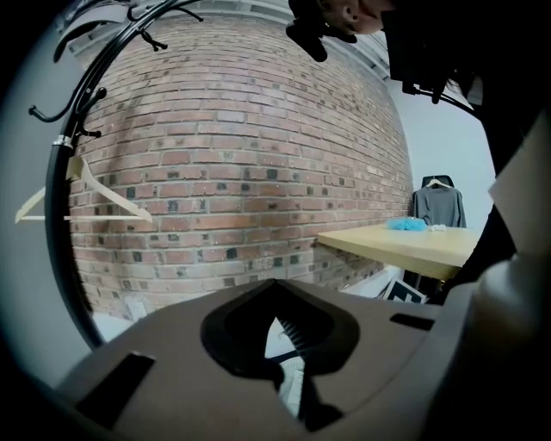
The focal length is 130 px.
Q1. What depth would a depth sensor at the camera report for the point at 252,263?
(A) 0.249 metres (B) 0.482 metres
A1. (B)

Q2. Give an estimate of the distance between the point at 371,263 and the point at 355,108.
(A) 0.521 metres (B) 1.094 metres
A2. (B)

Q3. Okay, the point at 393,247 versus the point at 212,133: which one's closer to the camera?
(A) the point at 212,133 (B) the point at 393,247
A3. (B)

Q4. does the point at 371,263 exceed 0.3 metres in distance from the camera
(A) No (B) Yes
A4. (B)

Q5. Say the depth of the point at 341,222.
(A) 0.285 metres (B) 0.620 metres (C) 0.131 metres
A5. (B)

